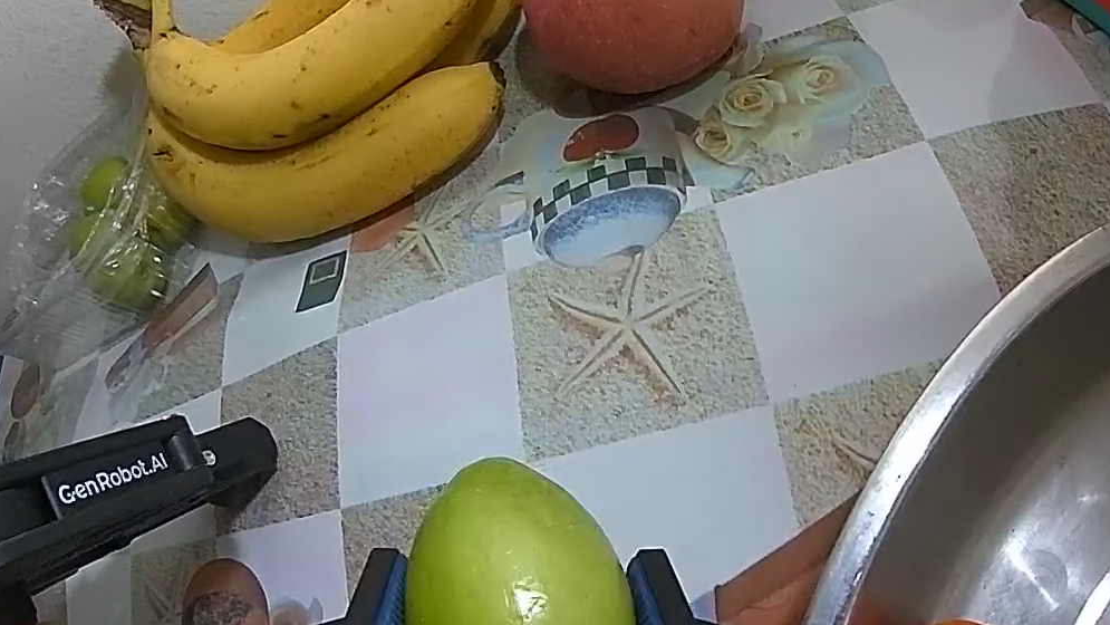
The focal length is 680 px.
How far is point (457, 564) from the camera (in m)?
0.099
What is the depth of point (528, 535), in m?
0.101
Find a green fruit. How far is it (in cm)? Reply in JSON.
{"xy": [517, 604], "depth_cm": 9.5}
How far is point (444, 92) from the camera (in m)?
0.212
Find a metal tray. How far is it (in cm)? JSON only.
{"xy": [1019, 503], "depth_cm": 11.6}
